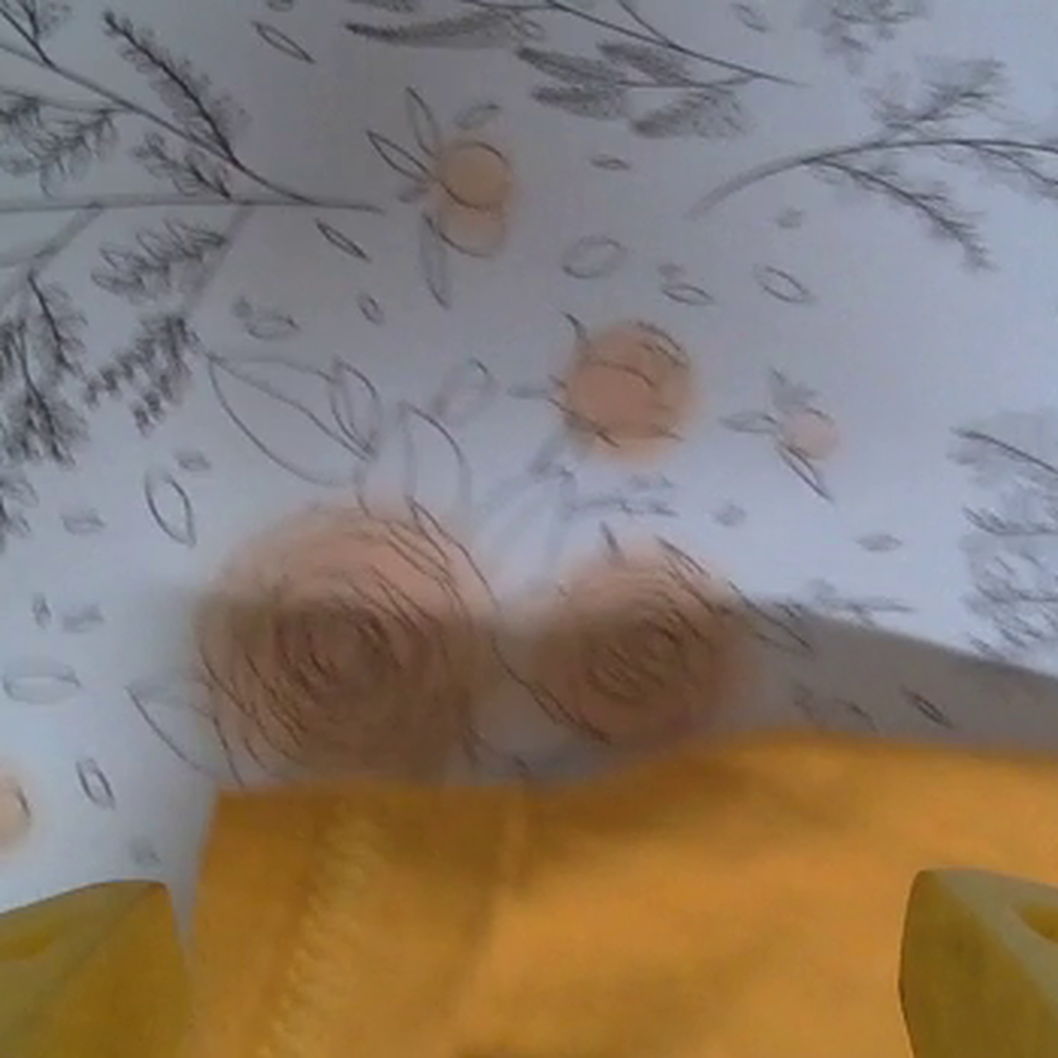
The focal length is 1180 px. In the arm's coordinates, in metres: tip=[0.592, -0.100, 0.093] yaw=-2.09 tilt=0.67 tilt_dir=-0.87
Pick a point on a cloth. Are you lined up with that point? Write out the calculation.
Cloth: at (603, 996)
Going straight down, the gripper lands at: (442, 860)
Gap right in the image ≈ 0.022 m
Gap up in the image ≈ -0.018 m
Image right, in the arm's axes = (cos(yaw), sin(yaw)) = (cos(-2.09), sin(-2.09)) = (-0.496, -0.868)
Image up, in the arm's axes = (-sin(yaw), cos(yaw)) = (0.868, -0.496)
Move = gap right · image right + gap up · image up = 0.022 · (-0.496, -0.868) + (-0.018) · (0.868, -0.496) = (-0.027, -0.010) m
Target = tip + move = (0.592, -0.100) + (-0.027, -0.010) = (0.565, -0.110) m
Length of the move = √((-0.027)² + (-0.010)²) = 0.029 m
Lined up (within 0.02 m)? 0.029 ≥ 0.02, so no
